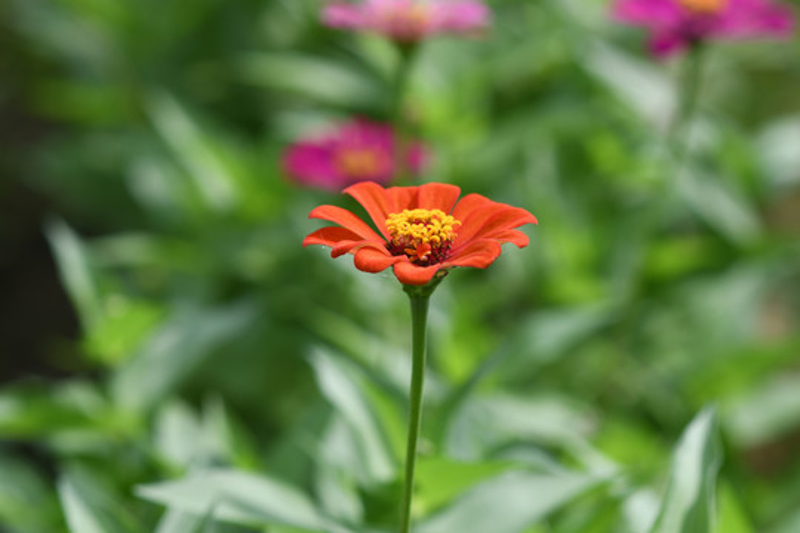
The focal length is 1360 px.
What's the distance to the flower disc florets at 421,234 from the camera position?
0.342 meters.
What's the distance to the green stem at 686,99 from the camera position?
0.513 meters.
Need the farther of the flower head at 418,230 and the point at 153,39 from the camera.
The point at 153,39.
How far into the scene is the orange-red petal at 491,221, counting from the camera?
0.341 meters.
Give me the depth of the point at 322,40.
0.767 meters.
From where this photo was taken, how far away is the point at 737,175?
0.635 meters.
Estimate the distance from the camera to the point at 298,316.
0.612 meters.
